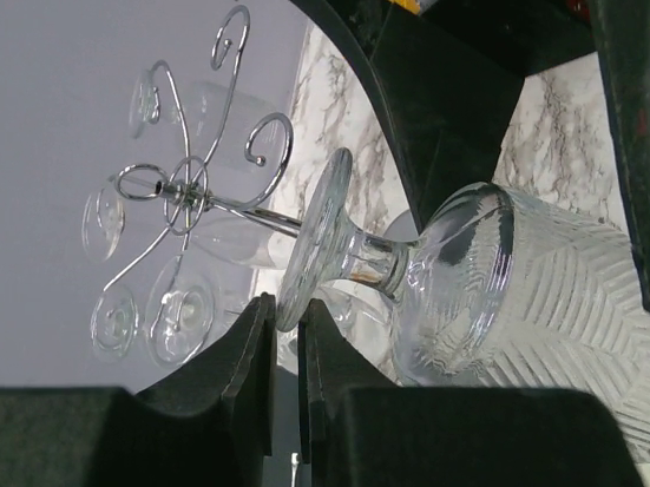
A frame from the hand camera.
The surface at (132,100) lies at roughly sixty-three centimetres from the camera.
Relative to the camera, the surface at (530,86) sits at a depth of fifty-one centimetres.
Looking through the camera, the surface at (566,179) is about forty-six centimetres away.
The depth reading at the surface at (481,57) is eighteen centimetres.
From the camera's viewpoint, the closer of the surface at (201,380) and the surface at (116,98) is the surface at (201,380).
